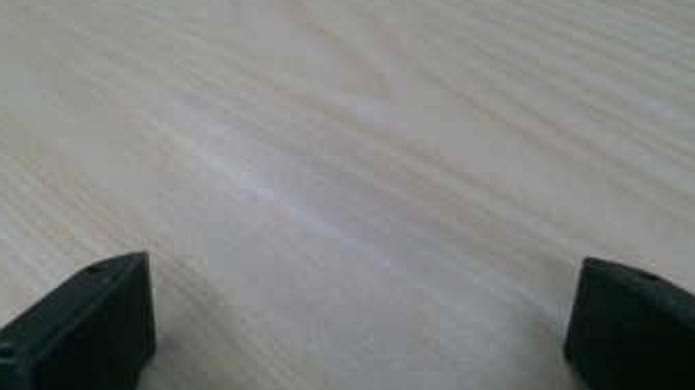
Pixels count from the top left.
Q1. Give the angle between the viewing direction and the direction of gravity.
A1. about 33 degrees

